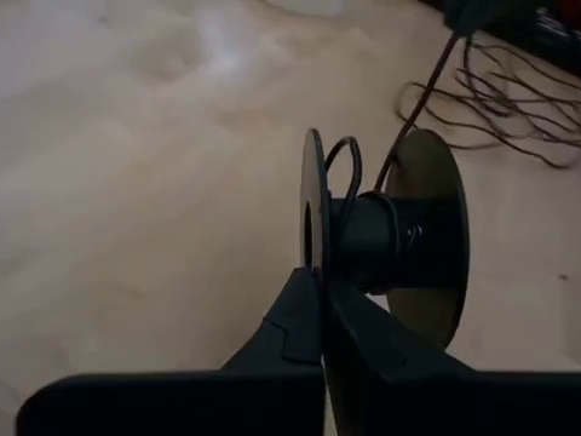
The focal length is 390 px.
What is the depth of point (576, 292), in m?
0.226
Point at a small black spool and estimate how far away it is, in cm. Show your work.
Location: (398, 253)
Edge pixels: (301, 238), (467, 238)
Span in pixels = 467 - 301 = 166 px
Actual span ~ 5.3 cm
Depth = focal length * actual span / span in pixels = 390 * 5.3 / 166 = 12.5 cm
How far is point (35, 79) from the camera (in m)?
0.214
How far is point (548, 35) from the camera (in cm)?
49.1
